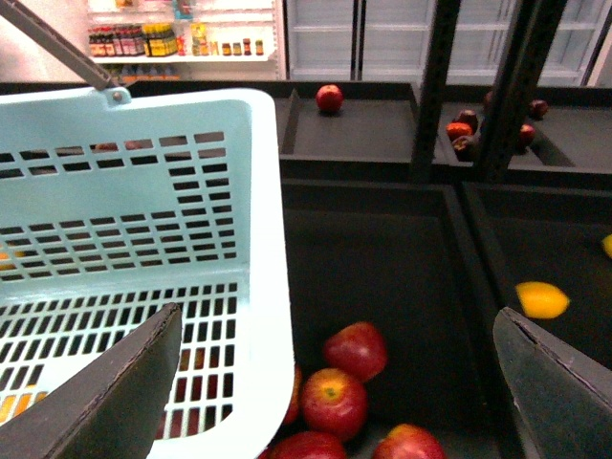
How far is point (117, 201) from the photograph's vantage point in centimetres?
35.0

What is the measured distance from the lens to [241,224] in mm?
371

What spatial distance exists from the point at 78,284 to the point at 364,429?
1.149 ft

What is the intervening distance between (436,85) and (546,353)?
76.0 centimetres

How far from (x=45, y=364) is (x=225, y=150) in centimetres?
25.8

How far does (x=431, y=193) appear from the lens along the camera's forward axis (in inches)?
32.29

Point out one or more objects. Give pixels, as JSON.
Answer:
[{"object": "dark bin", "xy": [382, 239]}]

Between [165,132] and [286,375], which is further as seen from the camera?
[165,132]

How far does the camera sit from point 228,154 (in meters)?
0.33

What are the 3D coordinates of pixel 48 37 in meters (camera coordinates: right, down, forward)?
(-0.180, -0.137, 0.264)

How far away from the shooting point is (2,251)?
372 mm

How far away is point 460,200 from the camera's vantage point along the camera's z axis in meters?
0.82

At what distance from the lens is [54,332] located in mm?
377

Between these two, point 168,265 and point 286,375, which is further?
point 168,265

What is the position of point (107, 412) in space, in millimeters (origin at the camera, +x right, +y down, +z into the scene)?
(-36, 32, 68)

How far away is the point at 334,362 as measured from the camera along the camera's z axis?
419mm

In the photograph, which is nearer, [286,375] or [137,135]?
[286,375]

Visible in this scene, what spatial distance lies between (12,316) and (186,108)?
0.939ft
